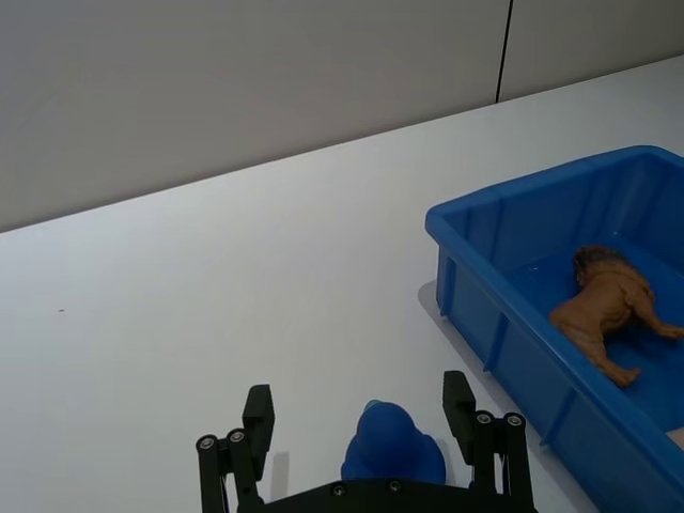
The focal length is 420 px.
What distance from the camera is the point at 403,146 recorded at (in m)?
0.453

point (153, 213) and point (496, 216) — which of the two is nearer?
point (496, 216)

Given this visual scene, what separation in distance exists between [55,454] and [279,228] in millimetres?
210

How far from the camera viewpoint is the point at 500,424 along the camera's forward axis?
0.153 metres

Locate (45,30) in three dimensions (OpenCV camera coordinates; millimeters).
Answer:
(-228, -168, 319)

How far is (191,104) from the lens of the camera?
0.392 meters

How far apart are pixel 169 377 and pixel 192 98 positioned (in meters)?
0.260

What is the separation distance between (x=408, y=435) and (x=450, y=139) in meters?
0.360

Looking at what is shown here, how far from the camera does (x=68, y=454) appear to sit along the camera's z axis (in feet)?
0.718

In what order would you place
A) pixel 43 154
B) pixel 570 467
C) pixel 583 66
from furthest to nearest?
pixel 583 66 → pixel 43 154 → pixel 570 467

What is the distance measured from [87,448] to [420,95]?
449mm

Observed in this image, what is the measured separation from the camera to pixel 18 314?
29.6 centimetres

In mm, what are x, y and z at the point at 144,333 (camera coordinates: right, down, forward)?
(-132, 55, 278)

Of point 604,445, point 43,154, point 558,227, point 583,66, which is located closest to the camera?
point 604,445

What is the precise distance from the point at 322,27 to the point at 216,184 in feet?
0.598

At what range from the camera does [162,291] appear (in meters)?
0.306

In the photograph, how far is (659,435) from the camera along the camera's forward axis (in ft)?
0.443

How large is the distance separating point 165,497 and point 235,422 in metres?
0.046

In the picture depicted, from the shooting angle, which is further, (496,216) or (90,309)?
(90,309)

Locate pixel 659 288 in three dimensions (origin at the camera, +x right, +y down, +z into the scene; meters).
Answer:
(0.208, 0.025, 0.274)

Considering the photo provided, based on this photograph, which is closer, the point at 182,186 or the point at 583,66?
the point at 182,186

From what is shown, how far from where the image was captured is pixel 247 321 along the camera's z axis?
0.281m

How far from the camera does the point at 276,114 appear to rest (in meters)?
0.431
